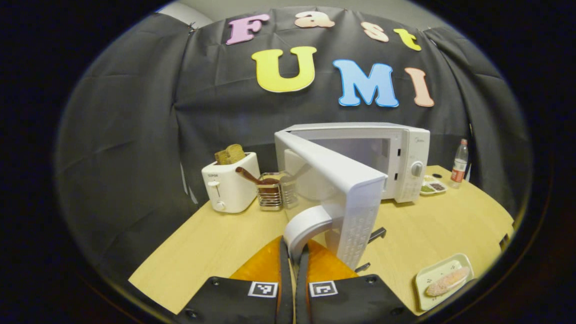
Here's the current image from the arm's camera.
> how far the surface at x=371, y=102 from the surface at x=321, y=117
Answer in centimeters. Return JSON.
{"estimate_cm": 30.5}
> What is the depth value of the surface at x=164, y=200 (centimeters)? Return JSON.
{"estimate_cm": 62.8}
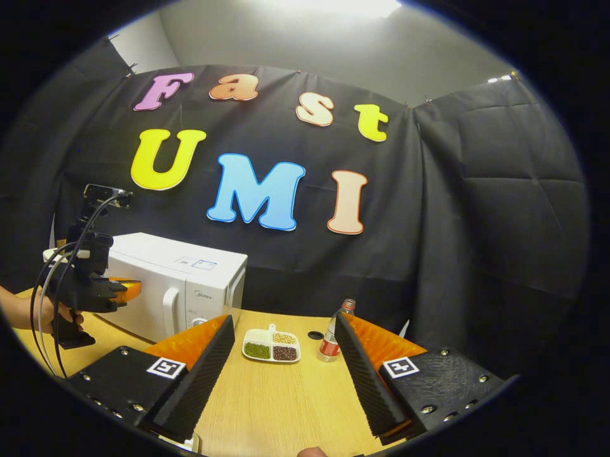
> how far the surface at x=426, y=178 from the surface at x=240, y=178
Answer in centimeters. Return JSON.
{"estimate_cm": 83.3}
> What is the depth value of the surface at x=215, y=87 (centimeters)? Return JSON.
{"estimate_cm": 71.0}
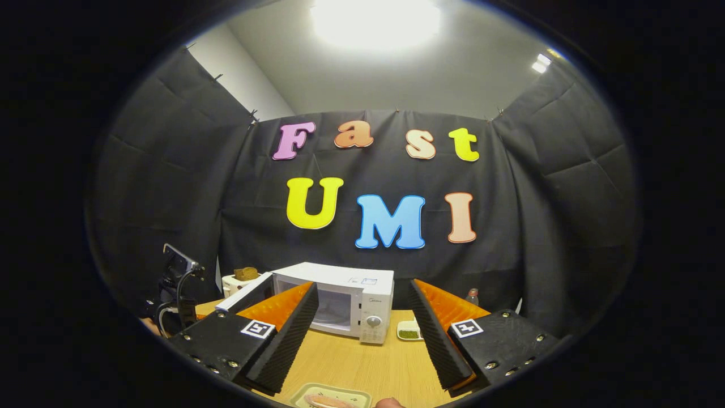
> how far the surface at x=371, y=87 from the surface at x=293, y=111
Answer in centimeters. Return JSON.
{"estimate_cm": 140.2}
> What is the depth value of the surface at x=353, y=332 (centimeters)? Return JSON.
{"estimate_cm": 45.5}
